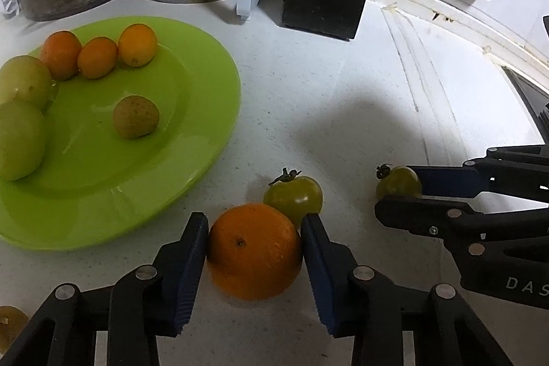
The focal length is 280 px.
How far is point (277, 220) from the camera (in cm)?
11.2
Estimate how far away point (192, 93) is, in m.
0.185
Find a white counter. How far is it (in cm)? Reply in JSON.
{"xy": [350, 112], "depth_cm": 20.6}
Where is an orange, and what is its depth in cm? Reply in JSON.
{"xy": [253, 252], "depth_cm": 10.1}
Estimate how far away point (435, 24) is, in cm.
37.4
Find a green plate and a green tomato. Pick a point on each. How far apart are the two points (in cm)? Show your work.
Green plate: pixel (184, 131), depth: about 16.4 cm
Green tomato: pixel (297, 197), depth: about 13.0 cm
Offset across the image: about 7.0 cm
Depth offset = 16.4 - 13.0 = 3.4 cm
Straight-line distance = sqrt(offset across the image^2 + depth offset^2) = sqrt(7.0^2 + 3.4^2) = 7.8 cm
